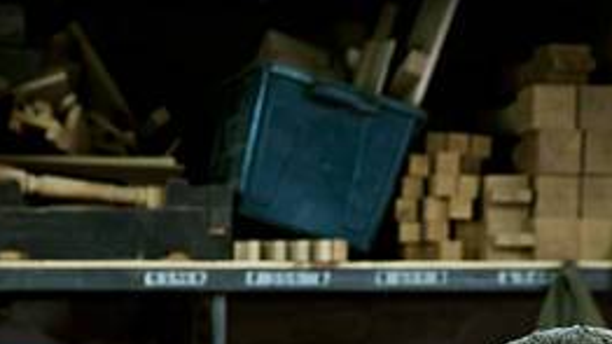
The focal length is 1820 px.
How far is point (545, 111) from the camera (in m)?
5.820
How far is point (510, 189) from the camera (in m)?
5.805
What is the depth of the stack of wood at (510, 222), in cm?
580.5
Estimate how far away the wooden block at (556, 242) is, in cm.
578.9
